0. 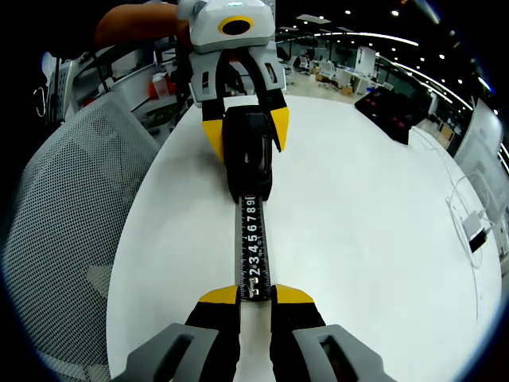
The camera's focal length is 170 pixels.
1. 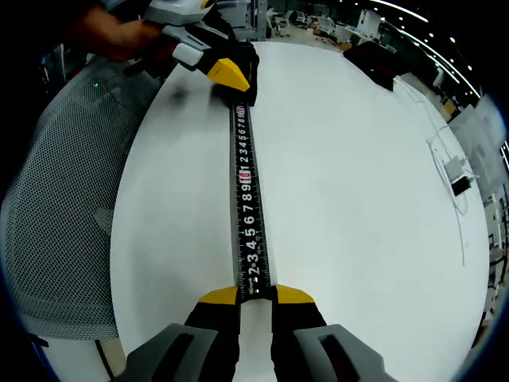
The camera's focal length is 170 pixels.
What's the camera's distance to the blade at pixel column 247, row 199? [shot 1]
13.7 cm

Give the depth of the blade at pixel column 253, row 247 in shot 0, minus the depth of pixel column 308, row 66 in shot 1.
-10.9 cm

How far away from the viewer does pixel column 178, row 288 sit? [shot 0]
12.3 cm

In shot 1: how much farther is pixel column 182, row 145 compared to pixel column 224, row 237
3.4 cm

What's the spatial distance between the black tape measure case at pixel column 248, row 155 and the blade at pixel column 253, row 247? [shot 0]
8.5 cm

